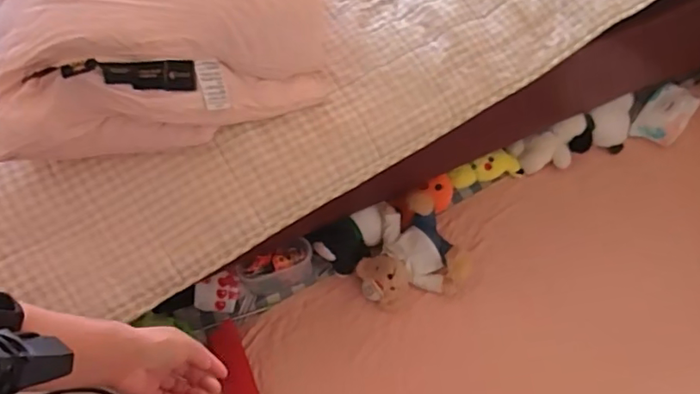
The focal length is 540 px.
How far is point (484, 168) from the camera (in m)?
1.478
